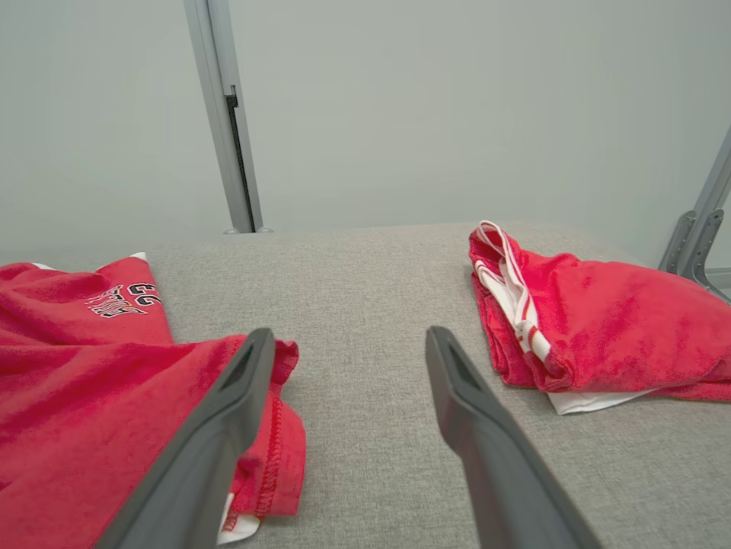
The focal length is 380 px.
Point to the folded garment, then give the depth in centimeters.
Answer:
(616,327), 24.4 centimeters

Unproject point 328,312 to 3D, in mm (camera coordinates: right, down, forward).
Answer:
(-29, 29, 292)

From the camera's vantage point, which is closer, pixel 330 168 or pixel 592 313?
pixel 592 313

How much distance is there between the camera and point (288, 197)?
2.513 feet

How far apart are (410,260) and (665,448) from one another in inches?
9.00

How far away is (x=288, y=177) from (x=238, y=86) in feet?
0.593

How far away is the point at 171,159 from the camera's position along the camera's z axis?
2.278 ft

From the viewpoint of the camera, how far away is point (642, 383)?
22.1 cm

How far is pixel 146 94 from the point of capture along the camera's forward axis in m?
0.628

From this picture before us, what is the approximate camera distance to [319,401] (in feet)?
0.717

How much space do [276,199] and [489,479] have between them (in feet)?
2.468

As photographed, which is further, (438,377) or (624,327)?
(624,327)

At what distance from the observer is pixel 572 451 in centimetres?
20.1

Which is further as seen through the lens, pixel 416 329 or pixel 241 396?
pixel 416 329

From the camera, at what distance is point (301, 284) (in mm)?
330

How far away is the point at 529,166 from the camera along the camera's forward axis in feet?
2.544

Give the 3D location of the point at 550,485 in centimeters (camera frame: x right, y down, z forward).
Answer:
(3.0, 3.5, 6.4)

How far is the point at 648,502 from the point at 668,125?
0.836 metres
